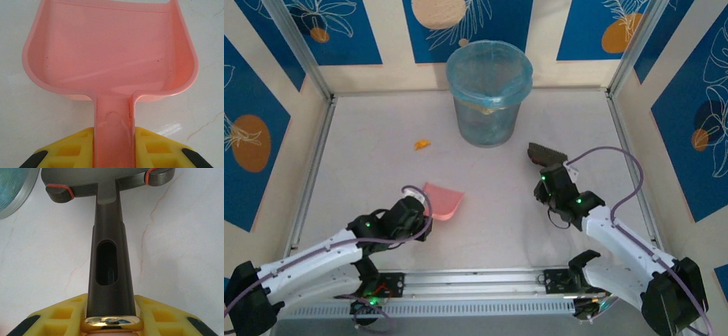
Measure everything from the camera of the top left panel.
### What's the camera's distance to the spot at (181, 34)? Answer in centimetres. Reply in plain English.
The range from the camera to the spot at (181, 34) is 13.3 centimetres.

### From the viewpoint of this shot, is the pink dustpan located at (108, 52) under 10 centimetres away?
No.

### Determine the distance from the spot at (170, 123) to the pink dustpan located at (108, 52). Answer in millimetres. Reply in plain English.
The 3D distance between the spot at (170, 123) and the pink dustpan located at (108, 52) comes to 119 millimetres.

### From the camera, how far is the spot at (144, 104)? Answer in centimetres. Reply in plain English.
The distance between the lens and the spot at (144, 104) is 17.2 centimetres.

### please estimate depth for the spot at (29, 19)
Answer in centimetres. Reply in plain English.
The depth of the spot at (29, 19) is 16.0 centimetres.

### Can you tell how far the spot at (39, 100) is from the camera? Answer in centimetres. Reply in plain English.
The range from the camera to the spot at (39, 100) is 15.0 centimetres.

